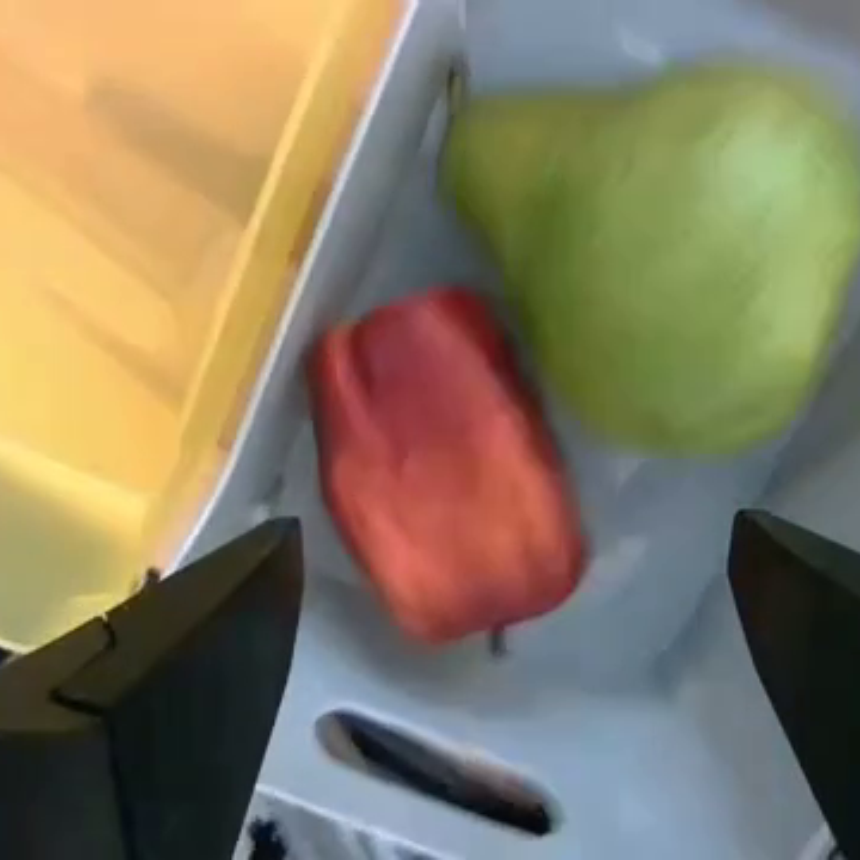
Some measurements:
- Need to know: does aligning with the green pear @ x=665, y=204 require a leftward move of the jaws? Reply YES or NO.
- NO
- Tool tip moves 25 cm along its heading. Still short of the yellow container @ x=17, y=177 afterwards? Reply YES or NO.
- NO
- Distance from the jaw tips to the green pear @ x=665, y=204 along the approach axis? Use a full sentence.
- The forward offset of the green pear @ x=665, y=204 from the gripper's fingertips along the gripper's axis is 0.049 m.
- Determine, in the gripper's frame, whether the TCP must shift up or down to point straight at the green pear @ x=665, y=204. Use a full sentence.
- For pointing at the green pear @ x=665, y=204, the required vertical shift in the tool frame is up.
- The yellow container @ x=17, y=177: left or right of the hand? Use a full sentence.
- The lateral correction needed for the yellow container @ x=17, y=177 is to the left.
